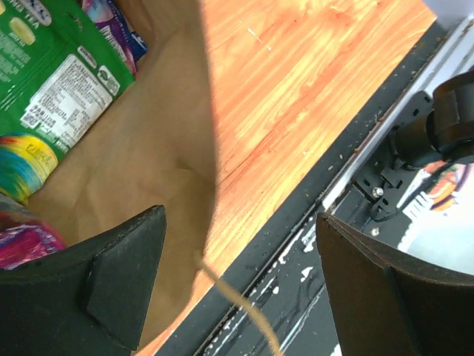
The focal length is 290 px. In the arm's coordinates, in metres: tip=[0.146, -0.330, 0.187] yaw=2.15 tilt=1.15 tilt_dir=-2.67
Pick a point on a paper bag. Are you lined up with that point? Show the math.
Paper bag: pixel (145, 156)
Where the gripper would land if it went straight down: (201, 237)
Gap right in the image ≈ -0.061 m
Gap up in the image ≈ 0.065 m
Image right, in the arm's axes = (cos(yaw), sin(yaw)) = (cos(2.15), sin(2.15)) = (-0.547, 0.837)
Image up, in the arm's axes = (-sin(yaw), cos(yaw)) = (-0.837, -0.547)
Move = gap right * image right + gap up * image up = -0.061 * (-0.547, 0.837) + 0.065 * (-0.837, -0.547) = (-0.021, -0.087) m
New position = tip + move = (0.146, -0.330) + (-0.021, -0.087) = (0.125, -0.417) m
Distance to move = sqrt((-0.021)^2 + (-0.087)^2) = 0.089 m
Lined up (within 0.02 m)? 0.089 >= 0.02, so no
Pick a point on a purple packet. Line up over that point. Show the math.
Purple packet: pixel (37, 244)
Where the gripper would land if it went straight down: (201, 237)
Gap right in the image ≈ -0.118 m
Gap up in the image ≈ -0.016 m
Image right, in the arm's axes = (cos(yaw), sin(yaw)) = (cos(2.15), sin(2.15)) = (-0.547, 0.837)
Image up, in the arm's axes = (-sin(yaw), cos(yaw)) = (-0.837, -0.547)
Move = gap right * image right + gap up * image up = -0.118 * (-0.547, 0.837) + (-0.016) * (-0.837, -0.547) = (0.078, -0.090) m
New position = tip + move = (0.146, -0.330) + (0.078, -0.090) = (0.224, -0.420) m
Distance to move = sqrt(0.078^2 + (-0.090)^2) = 0.119 m
Already lined up (within 0.02 m)? 0.119 >= 0.02, so no
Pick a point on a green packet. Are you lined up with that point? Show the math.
Green packet: pixel (63, 73)
Where the gripper would land if it went straight down: (201, 237)
Gap right in the image ≈ -0.136 m
Gap up in the image ≈ 0.128 m
Image right, in the arm's axes = (cos(yaw), sin(yaw)) = (cos(2.15), sin(2.15)) = (-0.547, 0.837)
Image up, in the arm's axes = (-sin(yaw), cos(yaw)) = (-0.837, -0.547)
Move = gap right * image right + gap up * image up = -0.136 * (-0.547, 0.837) + 0.128 * (-0.837, -0.547) = (-0.033, -0.184) m
New position = tip + move = (0.146, -0.330) + (-0.033, -0.184) = (0.113, -0.514) m
Distance to move = sqrt((-0.033)^2 + (-0.184)^2) = 0.187 m
Lined up (within 0.02 m)? 0.187 >= 0.02, so no
